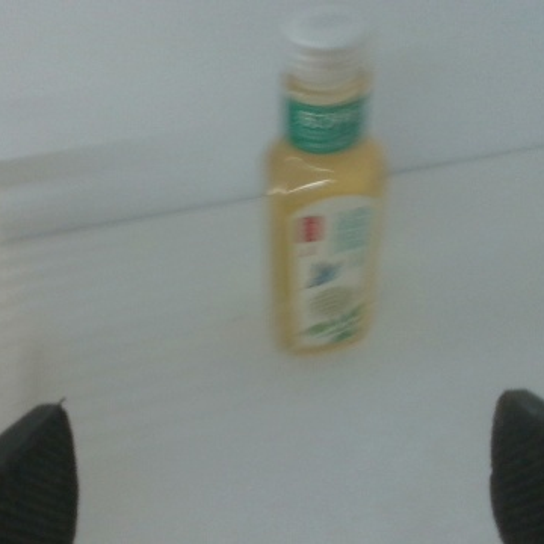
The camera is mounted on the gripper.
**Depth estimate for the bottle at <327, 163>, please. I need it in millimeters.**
331

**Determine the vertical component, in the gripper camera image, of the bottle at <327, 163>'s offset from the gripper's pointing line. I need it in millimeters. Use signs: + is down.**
-3

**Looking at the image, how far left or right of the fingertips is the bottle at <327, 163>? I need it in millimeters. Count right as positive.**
+28

